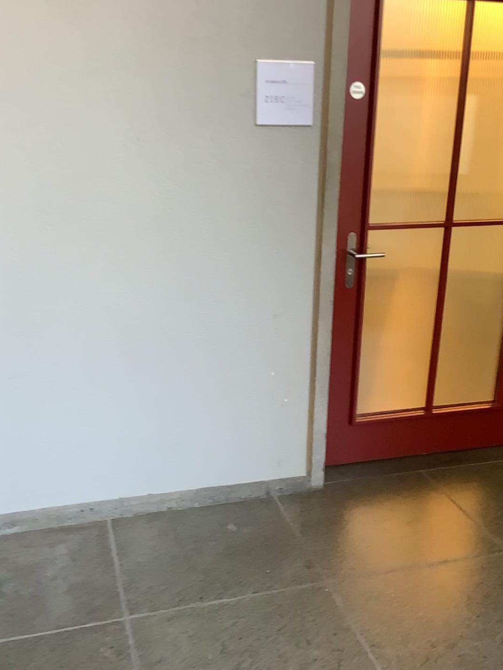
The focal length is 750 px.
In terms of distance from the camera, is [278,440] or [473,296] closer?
[278,440]

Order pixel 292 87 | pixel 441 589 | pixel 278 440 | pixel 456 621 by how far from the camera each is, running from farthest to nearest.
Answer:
pixel 278 440 > pixel 292 87 > pixel 441 589 > pixel 456 621

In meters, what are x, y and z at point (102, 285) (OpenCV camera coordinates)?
(-0.54, -0.18, 2.74)

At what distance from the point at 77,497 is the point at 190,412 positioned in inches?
21.6

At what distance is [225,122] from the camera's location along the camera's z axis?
106 inches

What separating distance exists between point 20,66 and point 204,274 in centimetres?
92

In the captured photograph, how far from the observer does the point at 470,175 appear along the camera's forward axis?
318 cm

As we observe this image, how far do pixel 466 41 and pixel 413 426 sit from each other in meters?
1.67

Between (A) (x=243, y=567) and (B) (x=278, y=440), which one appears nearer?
(A) (x=243, y=567)

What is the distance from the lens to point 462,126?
3.08m

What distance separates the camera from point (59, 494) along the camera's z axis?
9.59 ft

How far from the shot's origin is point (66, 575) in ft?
8.55

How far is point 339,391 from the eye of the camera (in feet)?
10.9

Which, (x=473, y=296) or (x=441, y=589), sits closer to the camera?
(x=441, y=589)

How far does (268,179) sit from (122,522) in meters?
1.43

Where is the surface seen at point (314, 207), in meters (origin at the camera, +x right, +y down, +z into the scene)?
(0.24, -0.50, 2.94)

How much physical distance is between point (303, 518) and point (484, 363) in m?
1.19

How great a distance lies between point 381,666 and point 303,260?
1.49 metres

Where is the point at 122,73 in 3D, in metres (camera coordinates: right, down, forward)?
(-0.42, -0.86, 2.54)

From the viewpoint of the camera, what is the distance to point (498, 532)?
2.88 meters

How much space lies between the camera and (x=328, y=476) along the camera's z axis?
3.32 metres

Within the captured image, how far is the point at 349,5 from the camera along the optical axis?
2.70 meters

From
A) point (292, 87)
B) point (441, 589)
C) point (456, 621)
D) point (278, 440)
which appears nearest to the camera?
point (456, 621)
